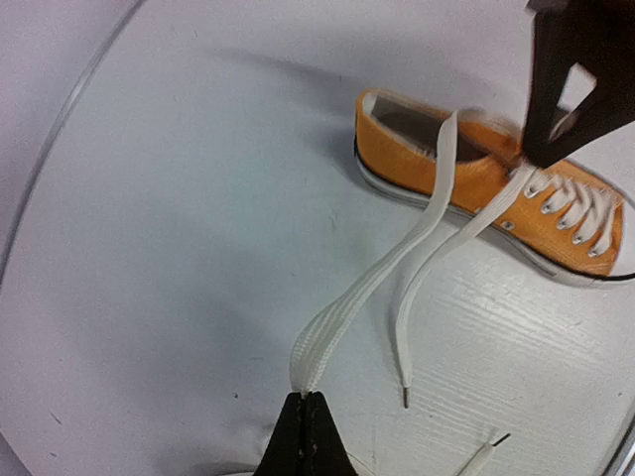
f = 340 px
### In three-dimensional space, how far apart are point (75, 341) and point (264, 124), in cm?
about 29.5 cm

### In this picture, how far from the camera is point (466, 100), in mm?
about 244 mm

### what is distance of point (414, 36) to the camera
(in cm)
about 26.3 cm

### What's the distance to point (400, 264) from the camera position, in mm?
about 236 mm

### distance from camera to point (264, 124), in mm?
about 277 mm

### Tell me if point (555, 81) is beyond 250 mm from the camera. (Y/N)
N

